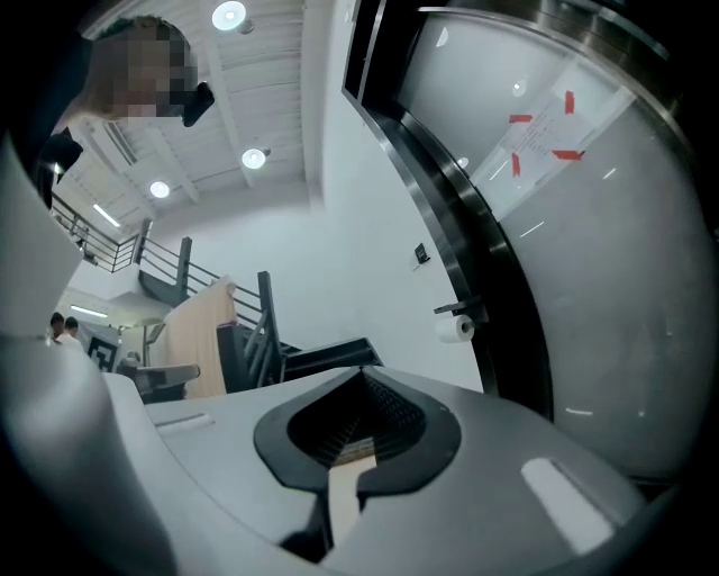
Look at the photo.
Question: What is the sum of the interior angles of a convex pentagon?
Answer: The interior angles of a convex pentagon sum to 540 degrees.

Question: Give me the depth of the holder at [460, 306]. Use cm. A rough figure will do.
Answer: ~50 centimeters

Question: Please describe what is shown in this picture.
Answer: A wide-angle view from a gripper shows a bright, high-ceilinged interior with a dark-railed staircase, a white wall, a large dark-framed panel with a taped sheet on it, and a person leaning in at the upper left.

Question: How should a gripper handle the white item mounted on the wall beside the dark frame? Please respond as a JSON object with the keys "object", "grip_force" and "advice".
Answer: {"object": "paper roll", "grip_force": "light", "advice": "Grasp it gently to avoid crushing or tearing the paper."}

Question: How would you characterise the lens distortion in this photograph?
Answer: Strong fisheye distortion

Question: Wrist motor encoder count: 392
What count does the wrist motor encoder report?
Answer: The wrist motor encoder reports a count of 392.

